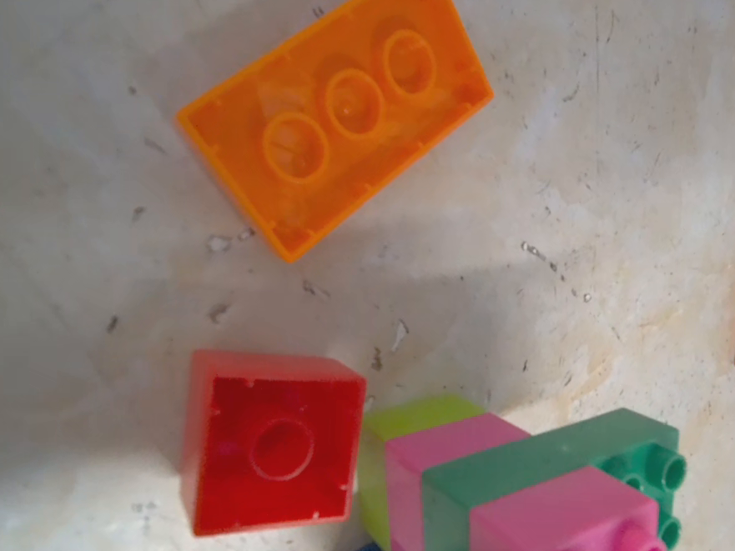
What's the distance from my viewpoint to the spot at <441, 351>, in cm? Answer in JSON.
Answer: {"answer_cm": 15.6}
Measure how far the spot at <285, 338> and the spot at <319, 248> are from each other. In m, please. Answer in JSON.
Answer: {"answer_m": 0.021}
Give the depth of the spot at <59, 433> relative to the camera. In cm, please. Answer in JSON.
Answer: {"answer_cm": 12.5}
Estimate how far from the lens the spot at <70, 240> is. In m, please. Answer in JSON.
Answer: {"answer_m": 0.123}
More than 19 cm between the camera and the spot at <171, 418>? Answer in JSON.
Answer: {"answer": false}
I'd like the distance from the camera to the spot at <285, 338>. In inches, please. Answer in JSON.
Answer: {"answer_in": 5.5}
